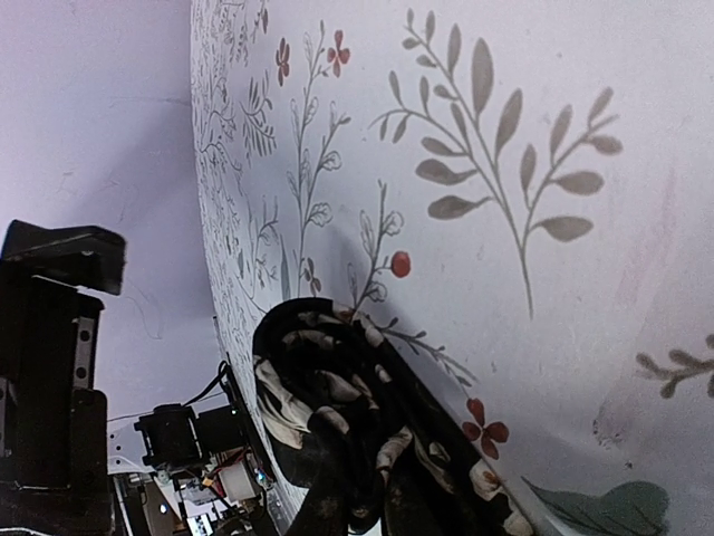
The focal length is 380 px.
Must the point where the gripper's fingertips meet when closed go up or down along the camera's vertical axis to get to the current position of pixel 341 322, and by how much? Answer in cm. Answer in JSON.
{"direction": "up", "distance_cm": 3.8}

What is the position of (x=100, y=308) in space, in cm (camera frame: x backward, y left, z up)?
(-17.3, 14.0, -2.4)

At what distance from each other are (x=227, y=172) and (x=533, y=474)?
0.849 feet

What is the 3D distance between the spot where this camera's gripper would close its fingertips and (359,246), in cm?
5.7

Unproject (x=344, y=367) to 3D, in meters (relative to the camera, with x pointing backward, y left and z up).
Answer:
(-0.093, 0.004, -0.026)

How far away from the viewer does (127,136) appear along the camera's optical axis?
1.520ft

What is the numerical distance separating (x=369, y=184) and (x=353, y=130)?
0.015m

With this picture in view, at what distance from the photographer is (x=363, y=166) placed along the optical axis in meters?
0.088

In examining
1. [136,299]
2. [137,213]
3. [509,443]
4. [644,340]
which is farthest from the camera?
[136,299]

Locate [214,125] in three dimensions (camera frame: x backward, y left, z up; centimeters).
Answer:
(-27.8, 11.6, 11.2)

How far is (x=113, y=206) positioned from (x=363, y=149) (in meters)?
0.555

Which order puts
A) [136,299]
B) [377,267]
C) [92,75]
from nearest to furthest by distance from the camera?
[377,267] < [92,75] < [136,299]

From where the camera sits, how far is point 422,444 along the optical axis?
3.03 inches

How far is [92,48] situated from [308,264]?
529mm

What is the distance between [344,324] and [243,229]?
0.516 ft

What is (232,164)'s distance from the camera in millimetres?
232

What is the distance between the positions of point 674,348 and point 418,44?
0.063 m

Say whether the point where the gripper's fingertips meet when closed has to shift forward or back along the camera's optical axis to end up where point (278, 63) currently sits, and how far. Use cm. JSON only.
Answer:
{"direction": "forward", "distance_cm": 3.3}

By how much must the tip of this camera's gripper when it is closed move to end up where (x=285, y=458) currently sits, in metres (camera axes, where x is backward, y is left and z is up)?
(-0.004, 0.022, -0.002)

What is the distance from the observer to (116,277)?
0.157 meters

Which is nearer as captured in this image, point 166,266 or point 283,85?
point 283,85

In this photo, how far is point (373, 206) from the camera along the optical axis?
0.088m

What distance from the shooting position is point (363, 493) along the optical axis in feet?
0.236

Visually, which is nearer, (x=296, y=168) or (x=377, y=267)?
(x=377, y=267)

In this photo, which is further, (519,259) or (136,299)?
(136,299)

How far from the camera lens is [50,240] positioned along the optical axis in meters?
0.119

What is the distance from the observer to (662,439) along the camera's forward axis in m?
0.034
